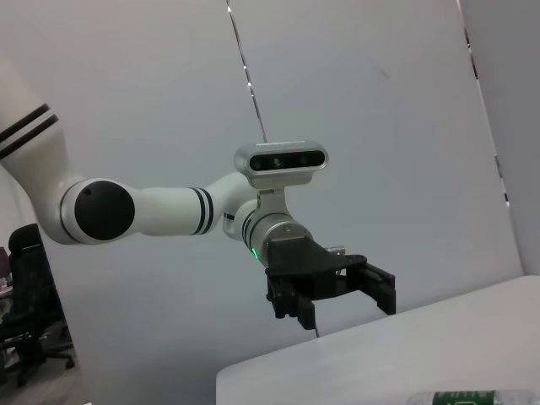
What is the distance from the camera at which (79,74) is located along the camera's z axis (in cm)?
83.6

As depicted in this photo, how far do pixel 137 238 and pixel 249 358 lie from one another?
285 millimetres

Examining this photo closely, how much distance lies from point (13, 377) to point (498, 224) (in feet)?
9.57

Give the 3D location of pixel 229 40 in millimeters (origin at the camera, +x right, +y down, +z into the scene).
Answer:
(-77, -273, 860)

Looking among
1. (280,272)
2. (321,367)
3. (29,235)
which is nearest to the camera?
(280,272)

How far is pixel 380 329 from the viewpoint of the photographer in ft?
2.83

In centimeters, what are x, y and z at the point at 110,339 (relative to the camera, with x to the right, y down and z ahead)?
(-27.8, 23.0, 87.0)

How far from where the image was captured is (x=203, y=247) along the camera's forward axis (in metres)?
0.88

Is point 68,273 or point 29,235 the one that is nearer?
point 68,273

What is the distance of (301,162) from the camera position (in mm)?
522

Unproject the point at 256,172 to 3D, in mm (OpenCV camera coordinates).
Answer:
(-19, -31, 503)

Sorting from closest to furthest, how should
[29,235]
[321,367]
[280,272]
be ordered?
[280,272] < [321,367] < [29,235]

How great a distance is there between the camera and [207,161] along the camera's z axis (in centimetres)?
86.7

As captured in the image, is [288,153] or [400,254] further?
[400,254]

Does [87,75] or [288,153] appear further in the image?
[87,75]

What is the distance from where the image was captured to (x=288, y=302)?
45.4 cm

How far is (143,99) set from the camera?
85.0 centimetres

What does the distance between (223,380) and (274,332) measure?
12.6 cm

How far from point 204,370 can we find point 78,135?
17.73 inches

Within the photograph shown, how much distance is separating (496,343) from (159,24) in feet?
2.31

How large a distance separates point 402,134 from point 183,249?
43.0 centimetres

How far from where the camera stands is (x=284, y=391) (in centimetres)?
71.8

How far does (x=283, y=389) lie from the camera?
72.6 centimetres
